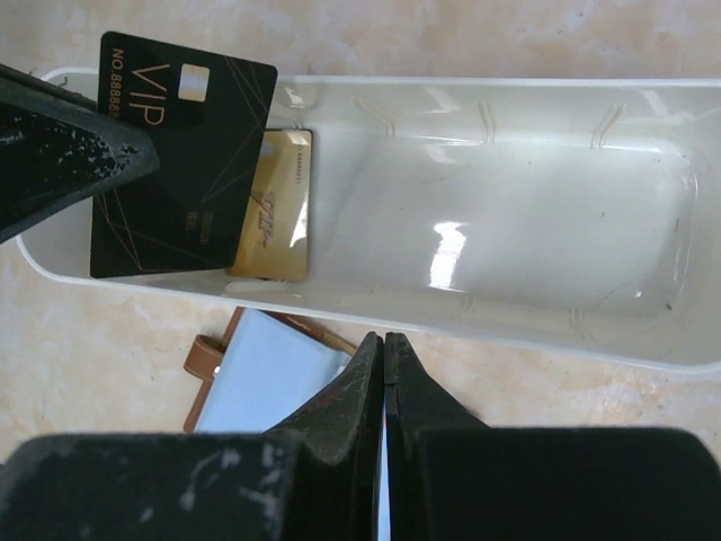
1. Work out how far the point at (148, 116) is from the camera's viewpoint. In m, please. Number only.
0.16
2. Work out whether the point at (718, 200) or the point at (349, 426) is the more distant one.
point at (718, 200)
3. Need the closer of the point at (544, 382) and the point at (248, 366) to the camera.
point at (544, 382)
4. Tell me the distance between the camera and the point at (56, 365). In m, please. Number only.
0.36
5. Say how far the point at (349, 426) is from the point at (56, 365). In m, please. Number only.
0.35
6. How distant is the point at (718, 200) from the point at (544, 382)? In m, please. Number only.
0.12
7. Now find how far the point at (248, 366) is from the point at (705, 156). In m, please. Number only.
0.27
